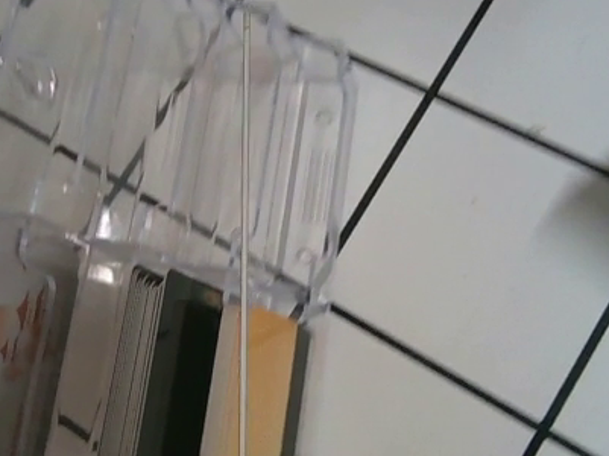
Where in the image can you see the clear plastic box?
(192, 125)

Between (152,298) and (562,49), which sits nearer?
(152,298)

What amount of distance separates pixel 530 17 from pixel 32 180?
9.06 inches

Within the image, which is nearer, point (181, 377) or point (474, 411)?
point (181, 377)

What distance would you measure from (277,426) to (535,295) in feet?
0.37

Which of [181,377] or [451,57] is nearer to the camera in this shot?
[181,377]

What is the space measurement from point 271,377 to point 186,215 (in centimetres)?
9.1

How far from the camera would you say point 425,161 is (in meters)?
0.26

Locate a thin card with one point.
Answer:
[246,215]

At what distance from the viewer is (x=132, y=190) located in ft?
0.87

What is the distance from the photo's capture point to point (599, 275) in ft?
0.79

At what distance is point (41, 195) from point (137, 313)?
0.420ft

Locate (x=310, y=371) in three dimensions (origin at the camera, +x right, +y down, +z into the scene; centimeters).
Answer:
(0.2, 5.7, 23.7)

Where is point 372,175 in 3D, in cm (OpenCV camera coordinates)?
(2.8, -2.1, 25.8)

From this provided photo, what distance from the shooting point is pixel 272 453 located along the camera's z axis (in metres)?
0.20

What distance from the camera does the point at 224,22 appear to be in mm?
284

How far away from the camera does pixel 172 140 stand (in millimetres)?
269

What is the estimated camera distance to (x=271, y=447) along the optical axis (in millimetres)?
201

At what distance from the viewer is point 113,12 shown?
292mm
